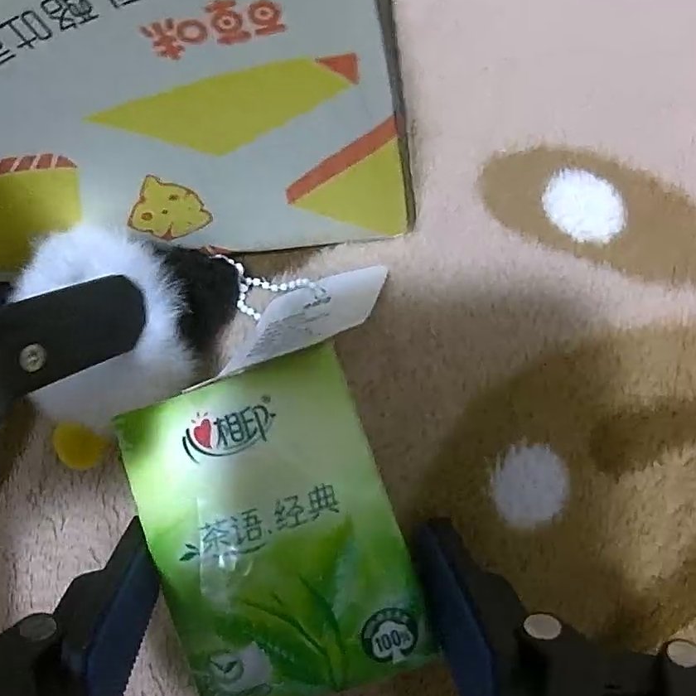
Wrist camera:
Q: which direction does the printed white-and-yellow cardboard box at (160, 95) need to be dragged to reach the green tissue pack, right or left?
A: right
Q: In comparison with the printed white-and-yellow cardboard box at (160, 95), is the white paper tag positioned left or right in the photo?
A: right
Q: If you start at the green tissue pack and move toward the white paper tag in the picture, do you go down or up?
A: up
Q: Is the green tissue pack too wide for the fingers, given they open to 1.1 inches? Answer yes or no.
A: yes
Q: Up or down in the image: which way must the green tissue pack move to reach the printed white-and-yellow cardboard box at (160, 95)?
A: up
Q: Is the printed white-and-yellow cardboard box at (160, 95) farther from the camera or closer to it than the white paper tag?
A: closer
